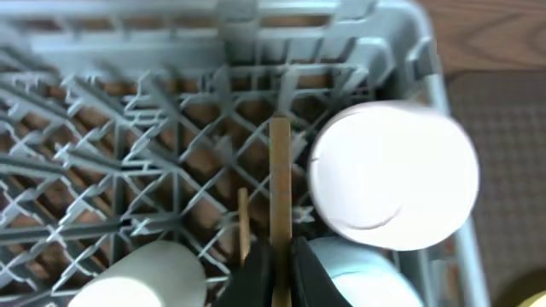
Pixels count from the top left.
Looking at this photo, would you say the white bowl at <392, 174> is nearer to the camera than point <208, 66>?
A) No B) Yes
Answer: B
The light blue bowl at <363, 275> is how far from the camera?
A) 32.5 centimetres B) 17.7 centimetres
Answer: B
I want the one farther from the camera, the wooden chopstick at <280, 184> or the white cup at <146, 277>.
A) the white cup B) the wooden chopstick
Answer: A
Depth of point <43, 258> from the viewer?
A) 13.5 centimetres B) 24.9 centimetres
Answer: B
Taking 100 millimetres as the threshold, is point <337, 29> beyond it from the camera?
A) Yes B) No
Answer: A
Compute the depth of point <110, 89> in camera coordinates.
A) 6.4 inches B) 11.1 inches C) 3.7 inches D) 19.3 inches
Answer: B
